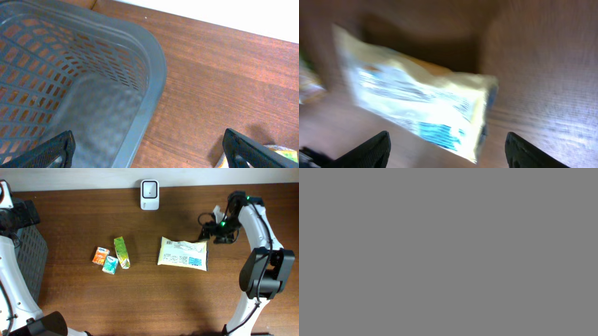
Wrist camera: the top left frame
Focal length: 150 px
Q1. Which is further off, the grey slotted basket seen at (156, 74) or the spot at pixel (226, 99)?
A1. The spot at pixel (226, 99).

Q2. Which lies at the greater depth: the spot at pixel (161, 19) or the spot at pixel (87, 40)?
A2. The spot at pixel (161, 19).

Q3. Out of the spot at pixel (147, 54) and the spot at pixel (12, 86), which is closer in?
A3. The spot at pixel (147, 54).

